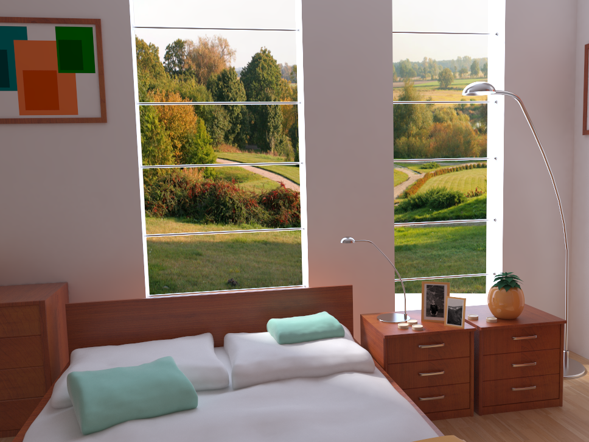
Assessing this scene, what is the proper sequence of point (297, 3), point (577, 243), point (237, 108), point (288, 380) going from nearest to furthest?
point (288, 380)
point (297, 3)
point (577, 243)
point (237, 108)

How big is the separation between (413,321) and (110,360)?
1.37 m

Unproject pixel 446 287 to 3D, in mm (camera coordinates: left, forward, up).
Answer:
(-727, 2575, -319)

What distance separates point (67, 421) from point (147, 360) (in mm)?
448

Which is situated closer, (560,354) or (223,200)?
(560,354)

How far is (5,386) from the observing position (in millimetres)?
2436

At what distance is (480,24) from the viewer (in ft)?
15.9

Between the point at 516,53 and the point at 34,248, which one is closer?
the point at 34,248

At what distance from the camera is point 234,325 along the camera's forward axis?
108 inches

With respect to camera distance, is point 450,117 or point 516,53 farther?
point 450,117

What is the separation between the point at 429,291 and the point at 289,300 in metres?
0.70

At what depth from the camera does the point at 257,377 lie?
2.17 meters

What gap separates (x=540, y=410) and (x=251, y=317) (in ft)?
4.81

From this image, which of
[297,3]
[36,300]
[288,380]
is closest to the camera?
[288,380]

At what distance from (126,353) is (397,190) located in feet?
10.9

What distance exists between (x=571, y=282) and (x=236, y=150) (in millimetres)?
2981

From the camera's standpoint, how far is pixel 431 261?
5.12 meters

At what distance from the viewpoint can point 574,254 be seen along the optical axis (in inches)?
130

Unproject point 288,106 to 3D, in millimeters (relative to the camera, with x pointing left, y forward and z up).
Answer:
(53, 5014, 1058)

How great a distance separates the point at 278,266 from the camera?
16.9ft

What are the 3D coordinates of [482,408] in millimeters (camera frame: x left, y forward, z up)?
(-886, 2524, -880)

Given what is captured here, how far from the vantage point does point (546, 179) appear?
325 centimetres

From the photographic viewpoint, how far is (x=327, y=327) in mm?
2473
